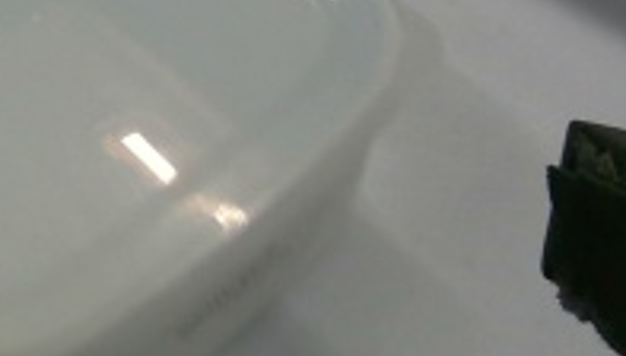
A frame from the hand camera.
Query: farther from camera: the surface at (529, 192) or the surface at (20, 309)? Answer in JSON.
Result: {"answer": "surface at (529, 192)"}
Query: Give me the range from the camera to the surface at (344, 46). [centimetres] Answer in JSON.
Result: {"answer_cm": 21.1}
Query: Is the camera more than 10 centimeters away from the surface at (338, 201)? Answer in JSON.
Result: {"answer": true}
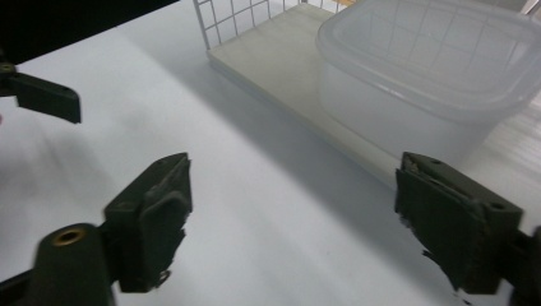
Query: farther from camera: the surface at (92, 200) or the tub seen at (408, 96)? Answer in JSON.
Result: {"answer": "surface at (92, 200)"}
Query: Give me the range from the camera to the surface at (414, 145). [centimetres] Answer in JSON.
Result: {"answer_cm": 17.6}
Query: Is the camera more than 7 centimeters away from the surface at (378, 251)? Answer in JSON.
Result: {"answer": true}
